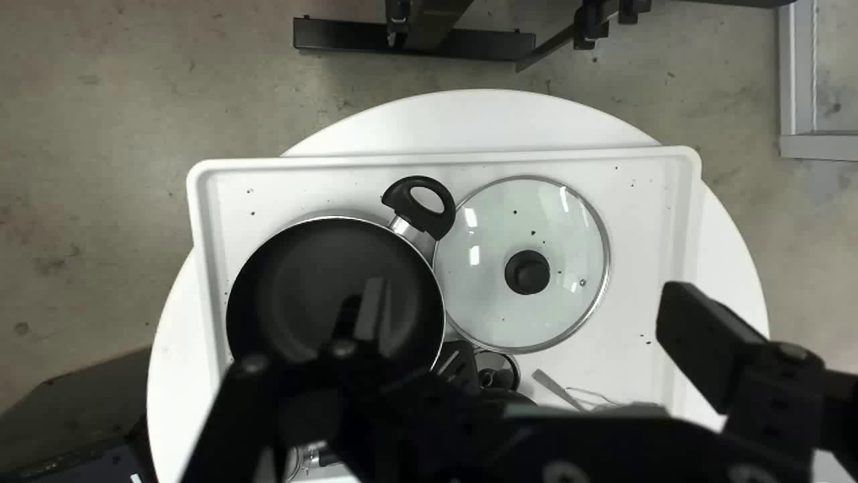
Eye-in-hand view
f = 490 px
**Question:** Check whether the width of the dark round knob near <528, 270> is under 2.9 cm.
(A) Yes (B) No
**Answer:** B

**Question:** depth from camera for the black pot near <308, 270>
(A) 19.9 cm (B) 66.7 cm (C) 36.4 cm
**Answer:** B

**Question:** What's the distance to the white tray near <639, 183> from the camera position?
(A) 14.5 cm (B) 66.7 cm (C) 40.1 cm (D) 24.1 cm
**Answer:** B

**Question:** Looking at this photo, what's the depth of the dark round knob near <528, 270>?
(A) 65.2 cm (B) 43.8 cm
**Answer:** A

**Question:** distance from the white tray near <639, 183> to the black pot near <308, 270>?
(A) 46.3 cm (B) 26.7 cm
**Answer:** A

